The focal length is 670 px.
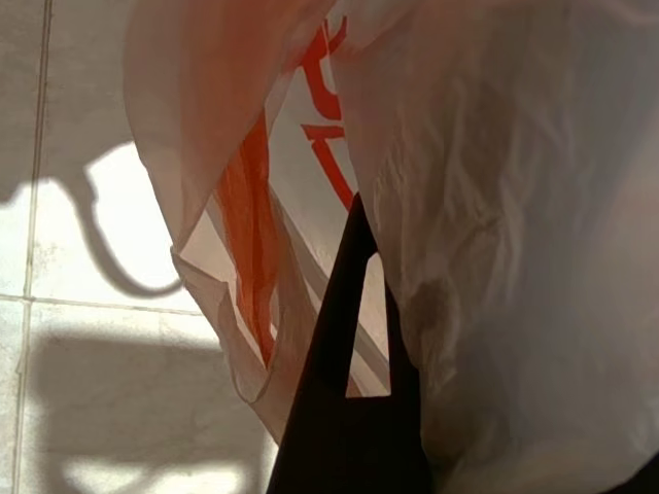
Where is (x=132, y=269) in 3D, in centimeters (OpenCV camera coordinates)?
(-10.0, 1.1, 34.8)

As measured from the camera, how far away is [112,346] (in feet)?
1.203

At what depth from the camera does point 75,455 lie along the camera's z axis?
1.295ft

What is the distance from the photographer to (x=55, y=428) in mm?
384

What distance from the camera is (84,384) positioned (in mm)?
374

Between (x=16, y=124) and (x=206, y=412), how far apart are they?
19.0 cm

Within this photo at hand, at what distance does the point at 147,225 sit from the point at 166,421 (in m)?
0.124

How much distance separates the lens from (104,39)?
0.970 ft

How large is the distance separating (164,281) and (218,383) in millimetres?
73

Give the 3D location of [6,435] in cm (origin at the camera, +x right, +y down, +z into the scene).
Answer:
(-17.6, 10.3, 38.0)

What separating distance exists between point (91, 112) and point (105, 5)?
0.159 ft

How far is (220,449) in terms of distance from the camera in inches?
16.22

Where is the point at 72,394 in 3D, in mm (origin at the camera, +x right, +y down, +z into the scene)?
(-139, 80, 376)

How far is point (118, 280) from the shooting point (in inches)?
13.76

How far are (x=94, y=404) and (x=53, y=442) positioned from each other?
0.110 ft

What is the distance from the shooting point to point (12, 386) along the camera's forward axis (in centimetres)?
36.7

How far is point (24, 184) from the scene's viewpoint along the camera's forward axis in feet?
1.045
